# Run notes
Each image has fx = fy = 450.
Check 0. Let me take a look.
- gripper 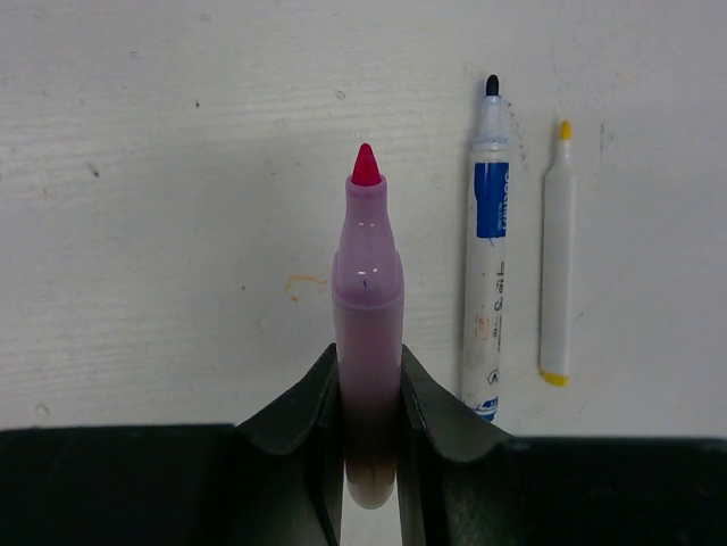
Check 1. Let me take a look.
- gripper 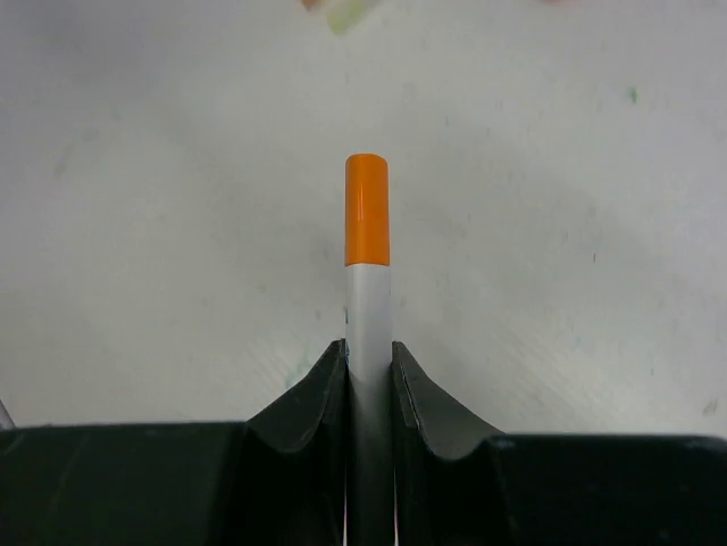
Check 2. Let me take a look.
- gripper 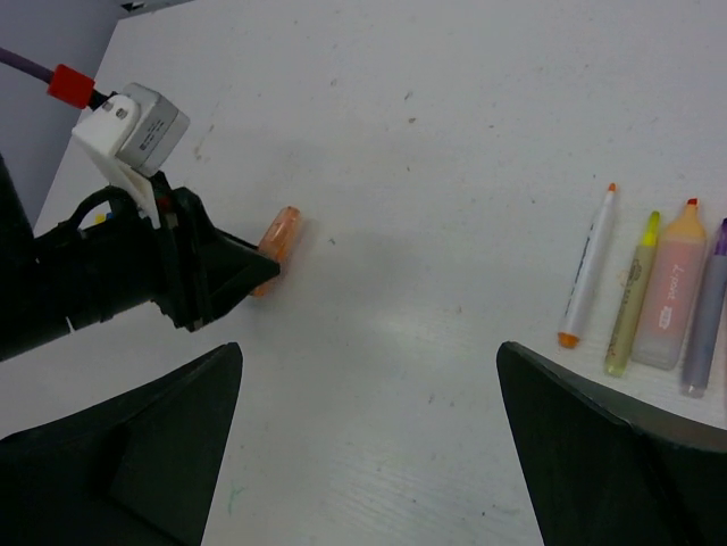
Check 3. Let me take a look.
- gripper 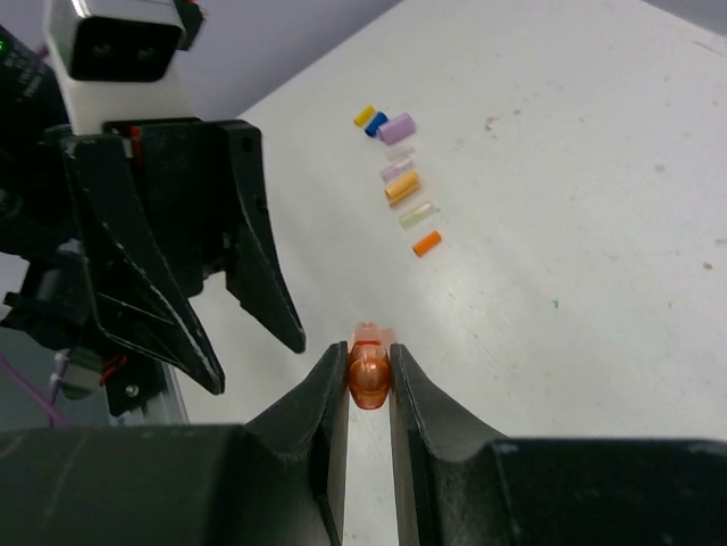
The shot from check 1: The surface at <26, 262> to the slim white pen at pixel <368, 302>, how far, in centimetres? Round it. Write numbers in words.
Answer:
thirty-one centimetres
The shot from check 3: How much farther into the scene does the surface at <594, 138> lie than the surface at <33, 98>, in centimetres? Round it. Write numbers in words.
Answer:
twenty-four centimetres
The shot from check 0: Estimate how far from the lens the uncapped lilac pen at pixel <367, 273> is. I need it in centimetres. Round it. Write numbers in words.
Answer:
eight centimetres
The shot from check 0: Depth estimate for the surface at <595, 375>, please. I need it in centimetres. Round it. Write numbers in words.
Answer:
twenty-one centimetres
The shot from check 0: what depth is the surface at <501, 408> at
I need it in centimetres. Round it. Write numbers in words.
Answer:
twenty-one centimetres
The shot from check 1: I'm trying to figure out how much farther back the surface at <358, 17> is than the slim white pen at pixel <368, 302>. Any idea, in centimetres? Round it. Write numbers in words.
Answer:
eighteen centimetres
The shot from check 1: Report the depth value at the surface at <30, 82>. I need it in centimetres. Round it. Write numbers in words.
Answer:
thirty-five centimetres
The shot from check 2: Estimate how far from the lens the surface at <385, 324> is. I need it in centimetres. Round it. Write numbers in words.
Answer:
thirty-four centimetres
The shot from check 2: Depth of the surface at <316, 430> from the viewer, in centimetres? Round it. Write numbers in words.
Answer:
thirty-four centimetres
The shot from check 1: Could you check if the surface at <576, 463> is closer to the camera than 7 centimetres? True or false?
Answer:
true
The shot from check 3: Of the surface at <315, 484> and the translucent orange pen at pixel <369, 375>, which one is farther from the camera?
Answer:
the translucent orange pen at pixel <369, 375>
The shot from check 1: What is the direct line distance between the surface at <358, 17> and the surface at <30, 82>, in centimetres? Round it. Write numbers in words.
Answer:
twenty-seven centimetres
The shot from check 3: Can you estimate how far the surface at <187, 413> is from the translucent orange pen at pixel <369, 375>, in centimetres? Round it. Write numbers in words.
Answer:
forty-two centimetres
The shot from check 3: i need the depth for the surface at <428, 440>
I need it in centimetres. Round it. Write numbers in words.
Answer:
seven centimetres
